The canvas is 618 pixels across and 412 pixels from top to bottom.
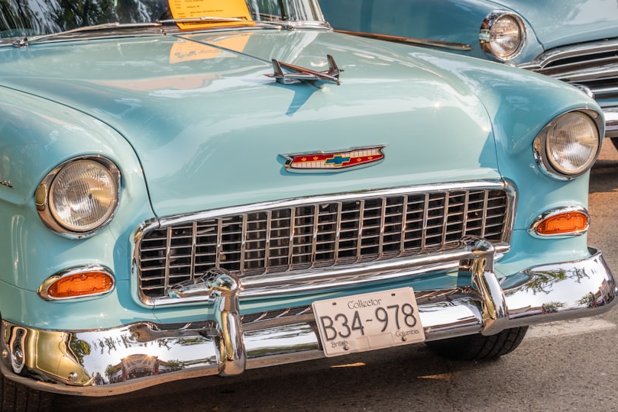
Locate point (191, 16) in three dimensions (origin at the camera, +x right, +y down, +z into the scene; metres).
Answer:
(-0.46, -0.74, 4.11)

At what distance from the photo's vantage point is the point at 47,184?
272cm

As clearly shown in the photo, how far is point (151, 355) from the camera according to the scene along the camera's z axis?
2819 millimetres

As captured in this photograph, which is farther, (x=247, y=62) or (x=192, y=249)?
(x=247, y=62)

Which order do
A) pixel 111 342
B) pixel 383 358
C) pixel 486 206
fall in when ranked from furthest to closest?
pixel 383 358
pixel 486 206
pixel 111 342

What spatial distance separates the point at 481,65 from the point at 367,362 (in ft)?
3.79

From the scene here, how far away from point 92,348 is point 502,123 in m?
1.47

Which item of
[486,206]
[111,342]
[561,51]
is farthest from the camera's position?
[561,51]

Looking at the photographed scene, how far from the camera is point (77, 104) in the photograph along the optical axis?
3.08m

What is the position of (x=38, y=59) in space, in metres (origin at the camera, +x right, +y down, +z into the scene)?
(-0.92, -0.50, 3.58)

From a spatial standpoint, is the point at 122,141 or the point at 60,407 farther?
the point at 60,407

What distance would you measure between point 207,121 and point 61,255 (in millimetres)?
560

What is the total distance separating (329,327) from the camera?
3.00m

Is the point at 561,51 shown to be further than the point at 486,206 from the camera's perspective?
Yes

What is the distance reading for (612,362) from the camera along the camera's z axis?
12.7 feet

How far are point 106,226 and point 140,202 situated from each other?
112 millimetres

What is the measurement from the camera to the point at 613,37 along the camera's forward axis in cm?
613

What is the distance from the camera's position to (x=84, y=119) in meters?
2.93

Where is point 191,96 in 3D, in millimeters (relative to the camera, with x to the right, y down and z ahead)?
(-345, -322, 3087)

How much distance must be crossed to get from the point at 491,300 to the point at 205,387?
107 cm

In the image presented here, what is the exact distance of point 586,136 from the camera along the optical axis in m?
3.44

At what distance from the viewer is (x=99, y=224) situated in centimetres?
279

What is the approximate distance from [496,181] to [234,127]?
86cm
